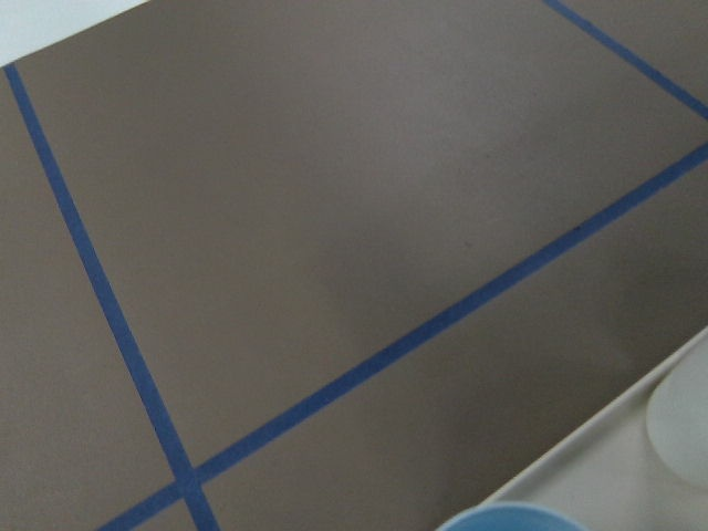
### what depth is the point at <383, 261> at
about 0.317 metres

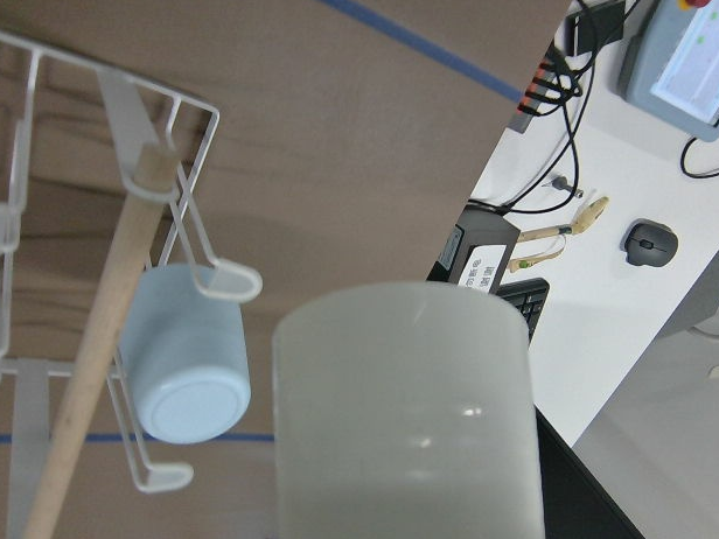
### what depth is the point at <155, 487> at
about 0.299 metres

